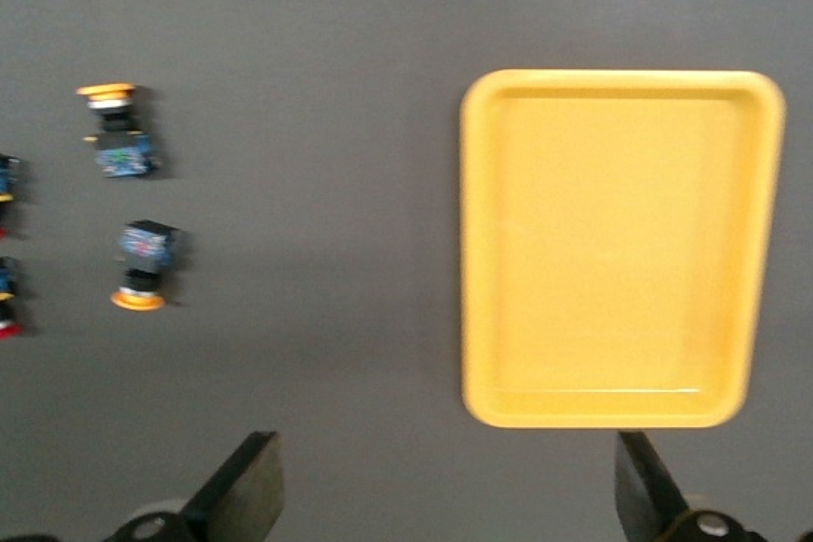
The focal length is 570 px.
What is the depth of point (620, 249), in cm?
53.5
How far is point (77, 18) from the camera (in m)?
0.487
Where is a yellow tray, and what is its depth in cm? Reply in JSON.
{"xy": [620, 189], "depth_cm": 51.9}
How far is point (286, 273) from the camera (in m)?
0.548
